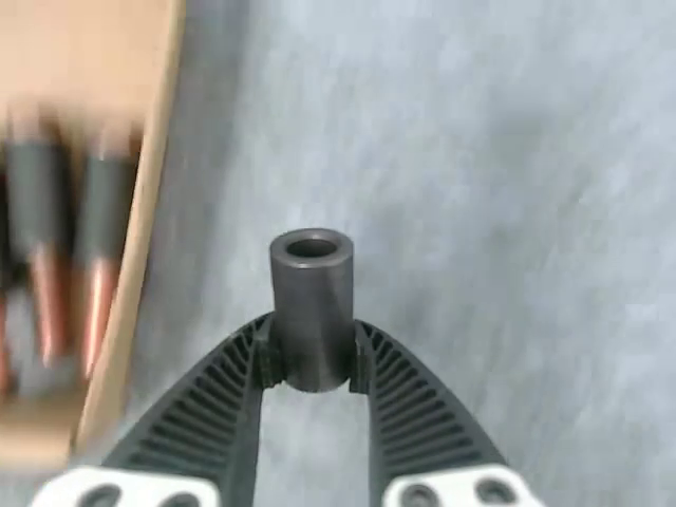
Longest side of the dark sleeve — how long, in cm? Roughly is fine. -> Roughly 4 cm.
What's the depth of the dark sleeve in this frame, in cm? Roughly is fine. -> Roughly 10 cm.
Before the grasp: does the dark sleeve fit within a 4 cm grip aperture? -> Yes.
